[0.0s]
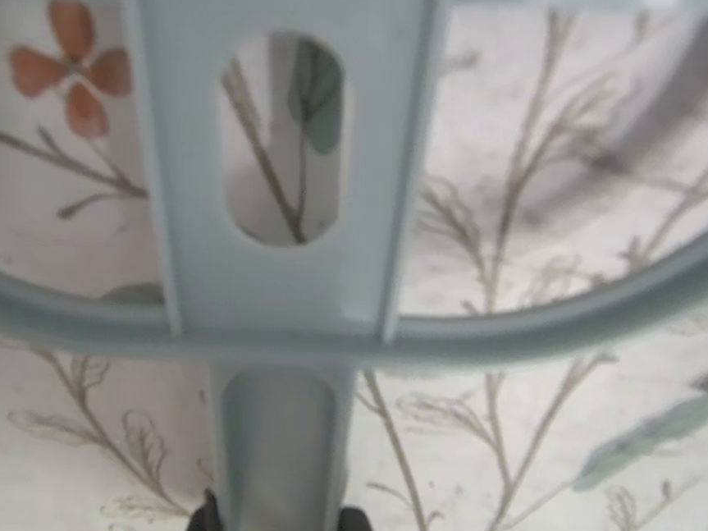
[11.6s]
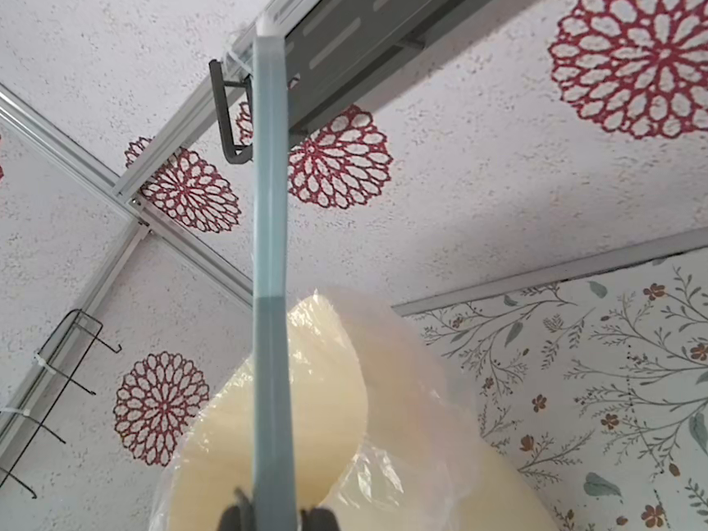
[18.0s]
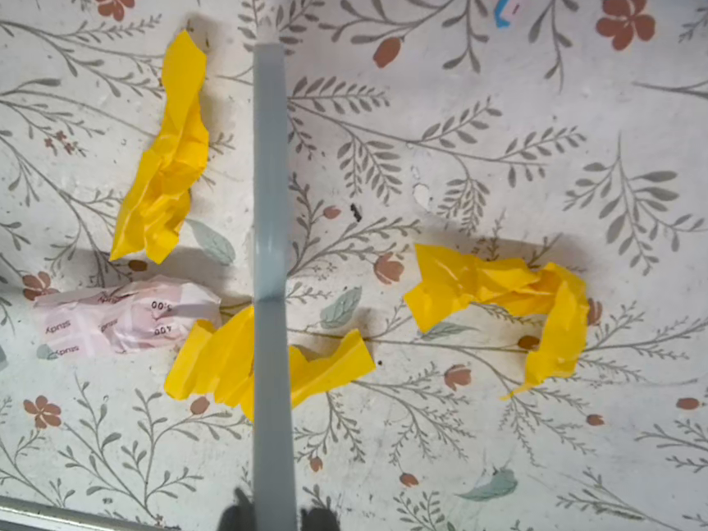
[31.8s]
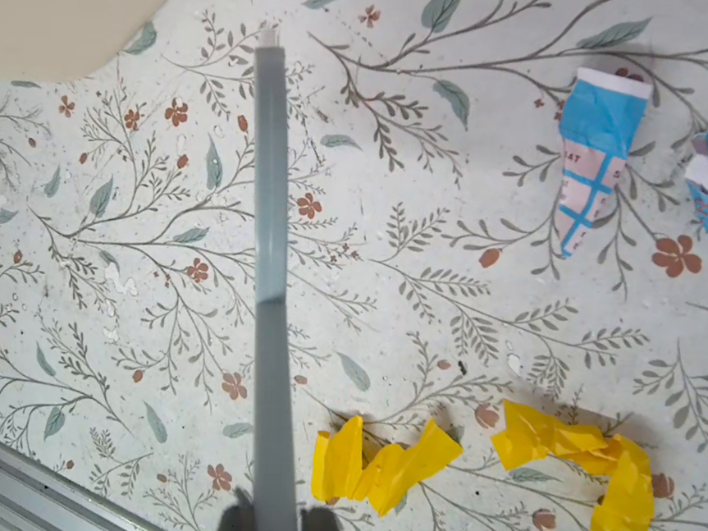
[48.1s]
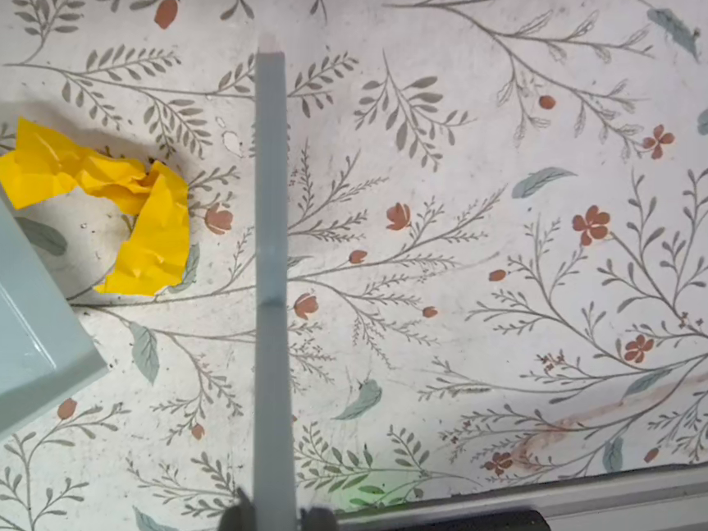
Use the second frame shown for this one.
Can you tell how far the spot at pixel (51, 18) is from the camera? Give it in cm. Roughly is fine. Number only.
65
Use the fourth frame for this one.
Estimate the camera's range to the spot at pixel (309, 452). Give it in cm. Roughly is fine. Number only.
35
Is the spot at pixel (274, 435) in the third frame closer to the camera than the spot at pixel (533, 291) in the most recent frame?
Yes.
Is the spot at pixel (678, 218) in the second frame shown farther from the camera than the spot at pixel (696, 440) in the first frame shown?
Yes.
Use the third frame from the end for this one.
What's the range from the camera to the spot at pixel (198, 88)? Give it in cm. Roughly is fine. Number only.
19
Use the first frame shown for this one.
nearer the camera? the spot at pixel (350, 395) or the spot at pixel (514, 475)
spot at pixel (350, 395)
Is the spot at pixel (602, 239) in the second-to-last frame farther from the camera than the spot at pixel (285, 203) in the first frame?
Yes.
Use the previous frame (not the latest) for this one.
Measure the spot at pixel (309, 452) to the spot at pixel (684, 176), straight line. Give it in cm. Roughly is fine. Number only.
24
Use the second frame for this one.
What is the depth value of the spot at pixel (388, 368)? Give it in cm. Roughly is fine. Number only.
37
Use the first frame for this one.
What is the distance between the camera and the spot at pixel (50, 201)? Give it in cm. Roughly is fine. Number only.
7
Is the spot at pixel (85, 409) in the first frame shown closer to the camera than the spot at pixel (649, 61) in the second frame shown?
Yes.
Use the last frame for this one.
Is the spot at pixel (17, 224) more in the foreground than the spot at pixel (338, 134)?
Yes.
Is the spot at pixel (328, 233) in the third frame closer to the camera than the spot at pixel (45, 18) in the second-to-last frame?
Yes.
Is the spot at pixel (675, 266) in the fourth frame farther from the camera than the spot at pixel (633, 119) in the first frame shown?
Yes.
